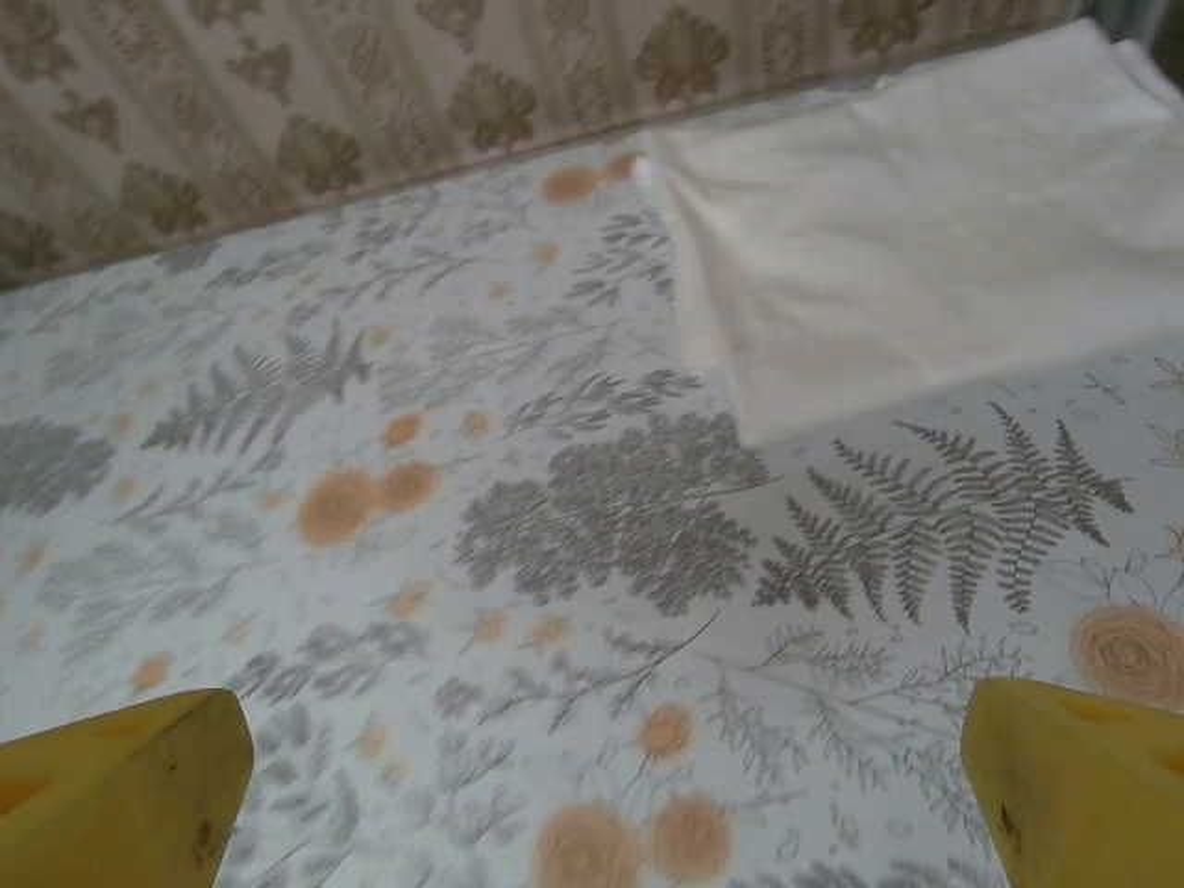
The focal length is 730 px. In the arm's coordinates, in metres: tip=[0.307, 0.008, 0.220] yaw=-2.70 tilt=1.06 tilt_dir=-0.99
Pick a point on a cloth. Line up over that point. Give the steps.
Cloth: pixel (951, 226)
Spot straight below the gripper: (739, 859)
Gap right in the picture ≈ 0.147 m
Gap up in the picture ≈ 0.282 m
Picture right, in the arm's axes = (cos(yaw), sin(yaw)) = (cos(-2.70), sin(-2.70)) = (-0.904, -0.427)
Picture up, in the arm's axes = (-sin(yaw), cos(yaw)) = (0.427, -0.904)
Move = gap right * picture right + gap up * picture up = 0.147 * (-0.904, -0.427) + 0.282 * (0.427, -0.904) = (-0.012, -0.318) m
New position = tip + move = (0.307, 0.008) + (-0.012, -0.318) = (0.295, -0.310) m
Distance to move = sqrt((-0.012)^2 + (-0.318)^2) = 0.318 m
Lined up to begin with (within 0.02 m)? 0.318 >= 0.02, so no
